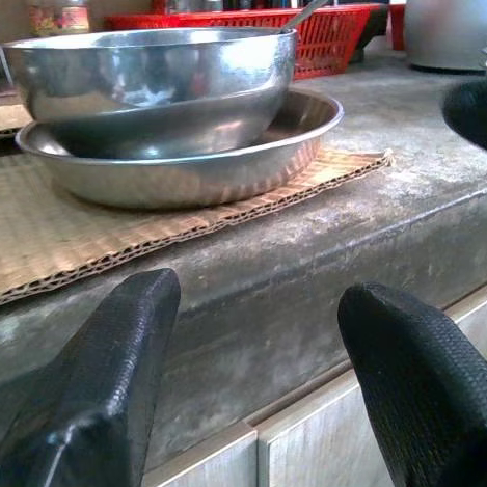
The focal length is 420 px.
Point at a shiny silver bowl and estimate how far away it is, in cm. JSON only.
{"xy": [141, 93], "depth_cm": 17.0}
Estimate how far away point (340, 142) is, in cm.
30.1
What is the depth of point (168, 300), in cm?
9.5
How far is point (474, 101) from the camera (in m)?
0.145
